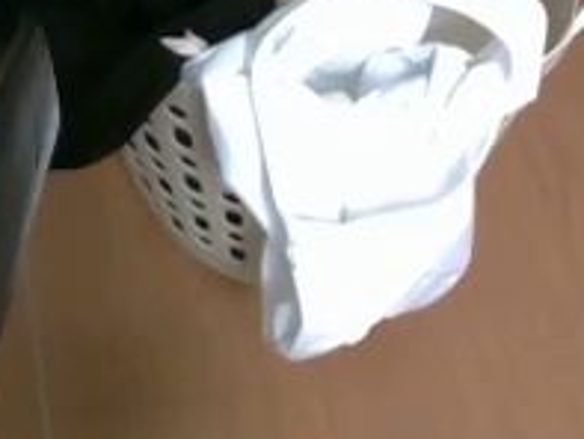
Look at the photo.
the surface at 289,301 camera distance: 62 cm.
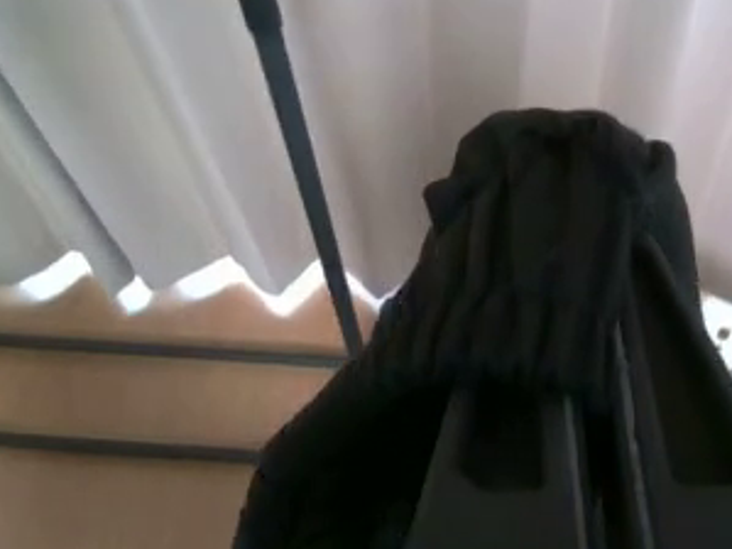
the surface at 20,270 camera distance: 143 cm.
